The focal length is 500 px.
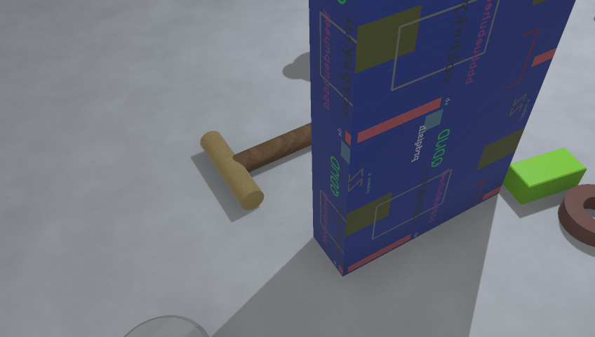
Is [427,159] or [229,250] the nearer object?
[427,159]

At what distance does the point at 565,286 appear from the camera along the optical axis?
45.4 centimetres

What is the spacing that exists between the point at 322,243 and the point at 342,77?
0.702ft

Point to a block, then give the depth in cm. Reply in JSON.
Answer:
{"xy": [543, 175], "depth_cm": 50.8}

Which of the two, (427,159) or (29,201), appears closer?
(427,159)

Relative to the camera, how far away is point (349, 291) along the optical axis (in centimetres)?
45.8

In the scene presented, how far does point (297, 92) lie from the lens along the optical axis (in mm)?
665

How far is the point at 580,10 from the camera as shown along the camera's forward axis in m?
0.782

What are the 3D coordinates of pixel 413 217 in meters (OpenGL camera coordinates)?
(0.109, -0.046, -0.465)

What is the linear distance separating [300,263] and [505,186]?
240 millimetres

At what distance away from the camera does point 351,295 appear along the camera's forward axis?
45.5 cm

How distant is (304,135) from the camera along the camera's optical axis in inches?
22.52

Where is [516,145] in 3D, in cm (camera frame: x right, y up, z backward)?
(21.1, 2.2, -47.8)

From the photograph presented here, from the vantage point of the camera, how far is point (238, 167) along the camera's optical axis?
536 mm

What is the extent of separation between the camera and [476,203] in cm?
51.8

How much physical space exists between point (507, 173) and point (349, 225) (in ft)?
0.713

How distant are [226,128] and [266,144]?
8.4 cm

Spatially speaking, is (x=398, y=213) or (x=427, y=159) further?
(x=398, y=213)
